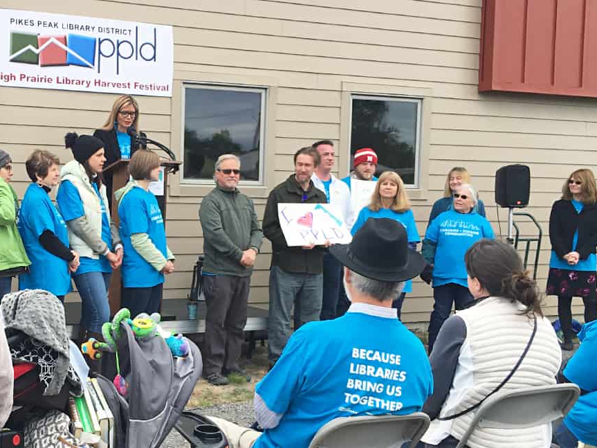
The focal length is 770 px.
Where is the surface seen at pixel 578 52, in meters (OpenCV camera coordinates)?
(3.49, -2.13, 9.58)

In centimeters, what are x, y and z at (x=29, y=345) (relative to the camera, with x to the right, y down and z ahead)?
(-109, 49, 309)

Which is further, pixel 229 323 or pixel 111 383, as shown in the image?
pixel 229 323

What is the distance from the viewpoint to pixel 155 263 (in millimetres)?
6317

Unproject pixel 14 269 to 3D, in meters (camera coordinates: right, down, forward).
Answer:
(-2.13, 0.34, 5.75)

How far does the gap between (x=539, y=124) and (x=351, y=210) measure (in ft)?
10.6

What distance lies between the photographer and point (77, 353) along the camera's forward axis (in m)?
3.58

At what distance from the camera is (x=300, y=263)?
698cm

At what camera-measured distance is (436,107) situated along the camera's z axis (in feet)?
29.7

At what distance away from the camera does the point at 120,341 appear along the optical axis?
370 centimetres

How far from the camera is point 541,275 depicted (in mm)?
9667

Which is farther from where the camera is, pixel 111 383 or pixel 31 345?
pixel 111 383

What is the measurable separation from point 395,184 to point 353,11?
235cm

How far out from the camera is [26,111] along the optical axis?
713 centimetres

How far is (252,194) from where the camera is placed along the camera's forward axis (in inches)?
321

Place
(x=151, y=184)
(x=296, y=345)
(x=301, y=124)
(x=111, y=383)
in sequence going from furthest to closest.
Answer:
(x=301, y=124), (x=151, y=184), (x=111, y=383), (x=296, y=345)

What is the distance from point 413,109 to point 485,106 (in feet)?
3.05

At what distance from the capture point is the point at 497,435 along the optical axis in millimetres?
3347

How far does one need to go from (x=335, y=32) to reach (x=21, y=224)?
421 cm

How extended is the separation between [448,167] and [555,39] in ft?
6.95

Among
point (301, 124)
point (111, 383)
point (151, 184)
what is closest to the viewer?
point (111, 383)

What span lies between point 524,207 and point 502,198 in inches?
11.7

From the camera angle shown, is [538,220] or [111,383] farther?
[538,220]
